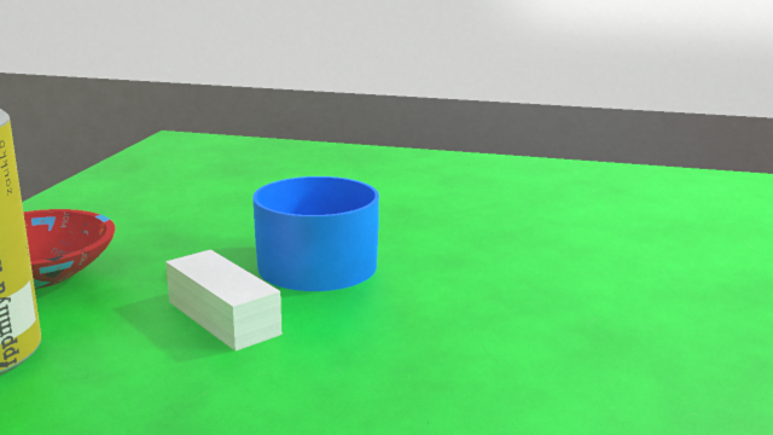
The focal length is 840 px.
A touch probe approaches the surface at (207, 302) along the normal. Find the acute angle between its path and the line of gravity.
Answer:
~90 deg
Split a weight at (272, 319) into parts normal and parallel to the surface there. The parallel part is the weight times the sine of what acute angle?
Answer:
~90 deg
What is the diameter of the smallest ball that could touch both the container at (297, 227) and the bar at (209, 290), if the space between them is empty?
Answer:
~2.9 cm
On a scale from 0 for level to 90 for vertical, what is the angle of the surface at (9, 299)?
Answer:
~90 deg
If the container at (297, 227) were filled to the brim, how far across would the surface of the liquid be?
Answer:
~7.1 cm
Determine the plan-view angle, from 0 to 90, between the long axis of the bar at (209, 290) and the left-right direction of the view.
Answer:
~50 deg
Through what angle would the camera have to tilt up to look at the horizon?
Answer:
~20 deg
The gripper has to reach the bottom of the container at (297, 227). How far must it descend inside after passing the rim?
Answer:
~4.0 cm
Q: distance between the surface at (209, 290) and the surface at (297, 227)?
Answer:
~6.8 cm
